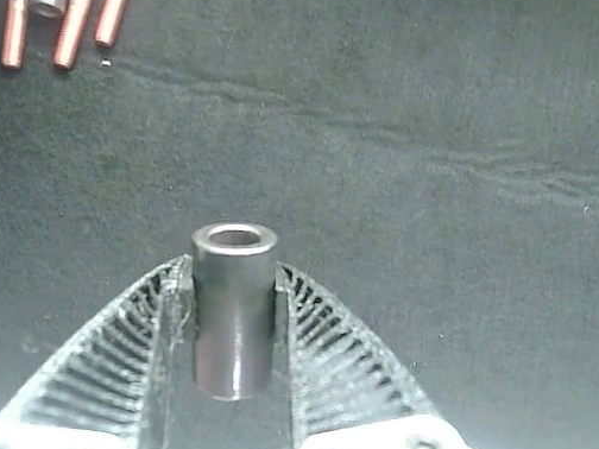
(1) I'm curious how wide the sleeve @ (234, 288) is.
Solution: roughly 0.7 inches
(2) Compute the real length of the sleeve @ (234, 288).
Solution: roughly 1.6 inches
